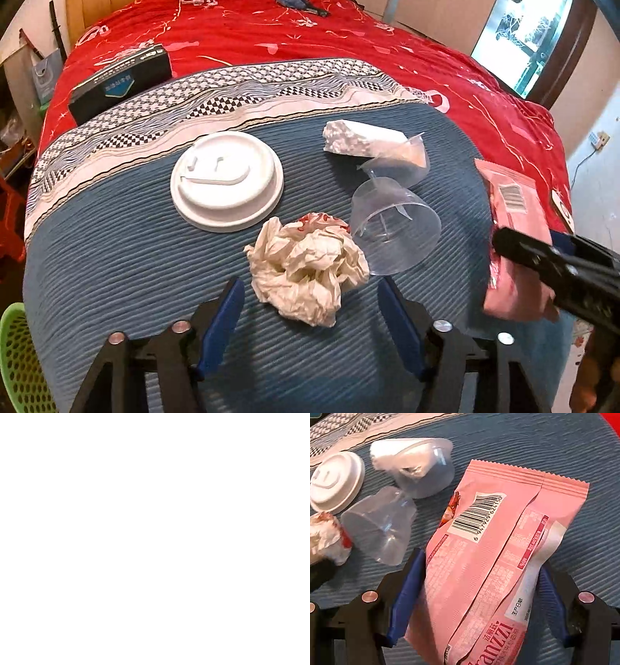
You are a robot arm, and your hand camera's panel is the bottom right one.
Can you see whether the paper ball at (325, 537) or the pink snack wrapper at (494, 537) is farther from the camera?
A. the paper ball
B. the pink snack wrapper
A. the paper ball
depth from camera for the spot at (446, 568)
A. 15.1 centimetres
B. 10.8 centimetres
B. 10.8 centimetres
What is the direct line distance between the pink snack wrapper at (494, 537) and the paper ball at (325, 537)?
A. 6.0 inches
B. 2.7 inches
A. 6.0 inches
